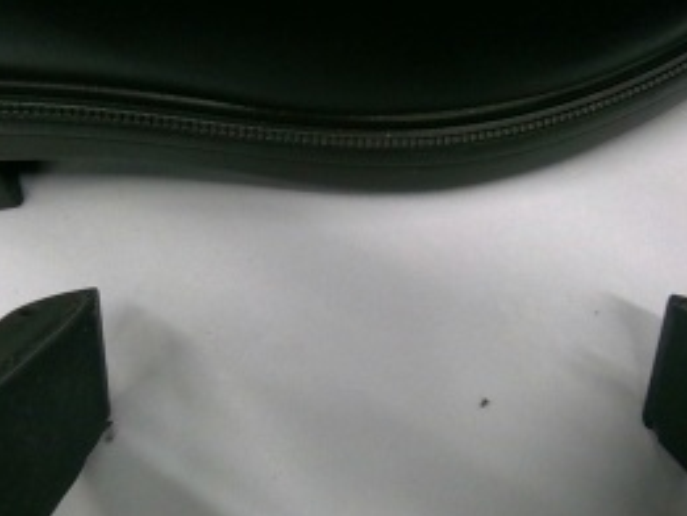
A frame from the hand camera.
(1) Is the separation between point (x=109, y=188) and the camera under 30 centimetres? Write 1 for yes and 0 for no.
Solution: 1
